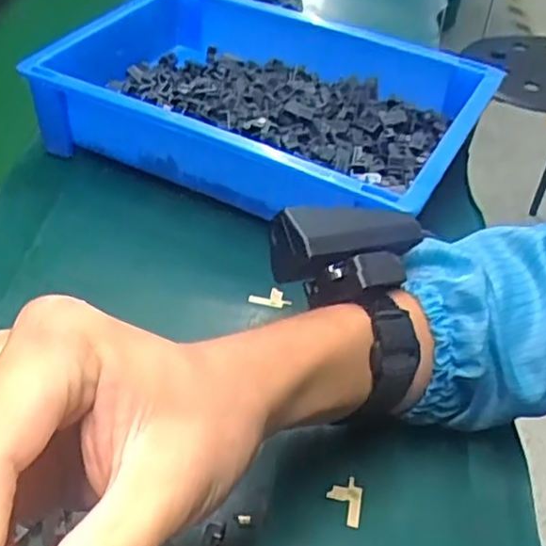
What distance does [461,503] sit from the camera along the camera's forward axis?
13.42 inches

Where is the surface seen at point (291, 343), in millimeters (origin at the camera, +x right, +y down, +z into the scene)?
(7, 28, 269)

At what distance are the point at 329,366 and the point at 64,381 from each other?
12.5 cm

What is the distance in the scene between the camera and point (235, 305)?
0.431 meters

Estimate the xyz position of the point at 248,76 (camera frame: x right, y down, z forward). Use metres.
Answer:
(-0.021, -0.164, 0.572)

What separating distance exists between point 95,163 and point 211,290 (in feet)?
0.492

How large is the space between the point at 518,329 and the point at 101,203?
0.988ft

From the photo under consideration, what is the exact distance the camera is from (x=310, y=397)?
0.895 feet

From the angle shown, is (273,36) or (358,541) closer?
(358,541)

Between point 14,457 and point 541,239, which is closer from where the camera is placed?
point 14,457

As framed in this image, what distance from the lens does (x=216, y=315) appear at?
0.430m

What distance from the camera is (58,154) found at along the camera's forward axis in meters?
0.525

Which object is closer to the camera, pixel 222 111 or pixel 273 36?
pixel 222 111

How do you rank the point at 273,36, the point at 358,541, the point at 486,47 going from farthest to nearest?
the point at 486,47 → the point at 273,36 → the point at 358,541

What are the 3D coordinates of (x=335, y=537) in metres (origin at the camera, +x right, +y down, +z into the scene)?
(0.030, 0.128, 0.319)

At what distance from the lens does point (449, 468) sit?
1.158 feet

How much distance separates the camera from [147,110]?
450 millimetres

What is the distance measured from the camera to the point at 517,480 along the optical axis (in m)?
0.350

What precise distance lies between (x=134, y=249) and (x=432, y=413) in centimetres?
23.6

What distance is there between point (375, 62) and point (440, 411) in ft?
1.048

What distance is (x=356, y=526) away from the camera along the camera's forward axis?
0.324m

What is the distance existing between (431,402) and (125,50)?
47.3cm

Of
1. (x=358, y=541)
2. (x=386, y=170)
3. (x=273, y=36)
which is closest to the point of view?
(x=358, y=541)
